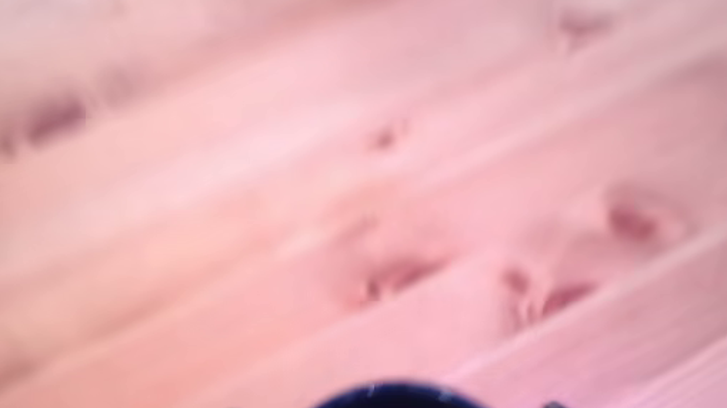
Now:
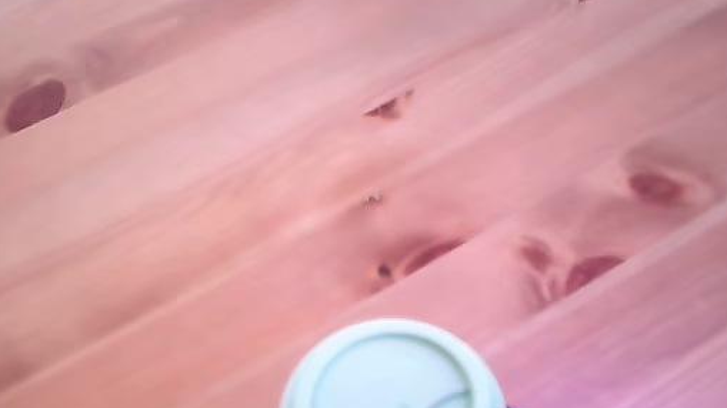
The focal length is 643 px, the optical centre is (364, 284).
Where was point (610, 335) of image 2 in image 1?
[583, 358]
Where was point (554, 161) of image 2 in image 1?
[539, 194]
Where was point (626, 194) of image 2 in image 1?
[603, 228]
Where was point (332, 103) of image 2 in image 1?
[333, 132]
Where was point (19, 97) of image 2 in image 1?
[42, 115]
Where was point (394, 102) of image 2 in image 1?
[391, 133]
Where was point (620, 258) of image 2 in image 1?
[595, 287]
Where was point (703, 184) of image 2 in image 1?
[677, 221]
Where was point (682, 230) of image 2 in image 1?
[655, 263]
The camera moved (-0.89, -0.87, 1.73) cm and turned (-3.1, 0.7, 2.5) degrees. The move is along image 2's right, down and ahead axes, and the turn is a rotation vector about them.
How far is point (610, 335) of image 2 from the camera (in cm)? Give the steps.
Same point in image 1: (583, 358)
Lens distortion: small
Corrected for the turn = (583, 358) rotated by (3.1, -0.7, -2.5) degrees = (576, 313)
Shift in x = 576 - 610 = -34 px
Pixels from centre = 576 - 364 = 212 px
Depth = (focal length * move right - pixels from centre * move ahead) / shift = (643 * (-0.89) - 212 * 1.73) / (-34) = (-572.27 - 366.76) / (-34) = -939.03 / (-34) = 27.6 cm
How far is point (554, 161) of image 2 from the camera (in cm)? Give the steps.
Same point in image 1: (539, 194)
Lens distortion: small
Corrected for the turn = (539, 194) rotated by (3.1, -0.7, -2.5) degrees = (527, 151)
Shift in x = 527 - 554 = -27 px
Pixels from centre = 527 - 364 = 163 px
Depth = (focal length * move right - pixels from centre * move ahead) / shift = (643 * (-0.89) - 163 * 1.73) / (-27) = (-572.27 - 281.99) / (-27) = -854.26 / (-27) = 31.6 cm
